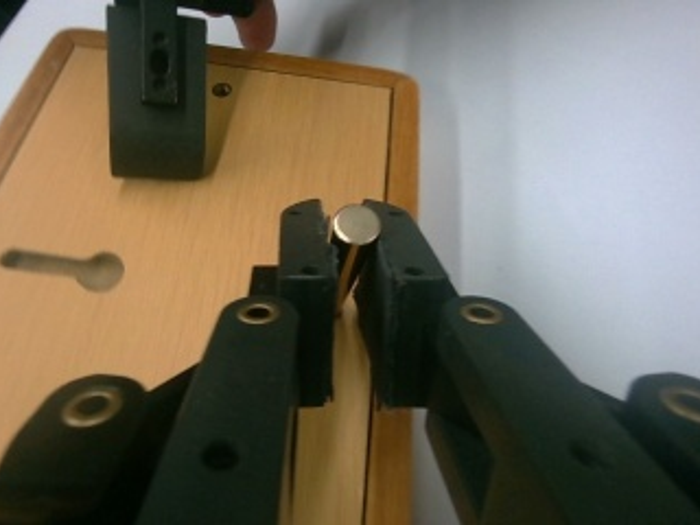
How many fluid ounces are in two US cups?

Two US cups hold 16 US fluid ounces.

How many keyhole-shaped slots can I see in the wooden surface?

There is one keyhole-shaped slot.

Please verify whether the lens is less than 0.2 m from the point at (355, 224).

yes

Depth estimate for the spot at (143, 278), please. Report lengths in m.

0.114 m

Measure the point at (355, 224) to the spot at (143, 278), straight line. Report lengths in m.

0.057 m

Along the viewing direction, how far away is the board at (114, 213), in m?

0.122 m

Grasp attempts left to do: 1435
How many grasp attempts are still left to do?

There are 1435 grasp attempts left to do.

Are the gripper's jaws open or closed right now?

Closed around a metal object

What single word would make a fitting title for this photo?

Grasp

